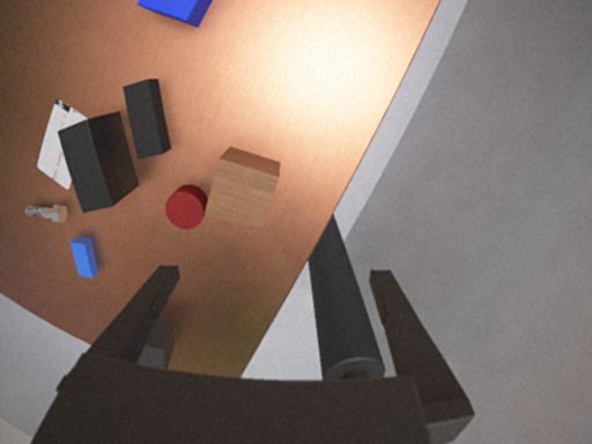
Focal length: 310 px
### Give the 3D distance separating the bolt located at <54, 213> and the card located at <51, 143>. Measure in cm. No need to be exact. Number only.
8

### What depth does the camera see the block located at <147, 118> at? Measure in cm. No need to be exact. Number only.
23

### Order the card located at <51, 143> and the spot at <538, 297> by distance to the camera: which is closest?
card located at <51, 143>

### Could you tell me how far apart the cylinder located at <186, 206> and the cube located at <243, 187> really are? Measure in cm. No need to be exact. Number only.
7

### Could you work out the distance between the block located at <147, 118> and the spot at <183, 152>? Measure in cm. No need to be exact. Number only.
5

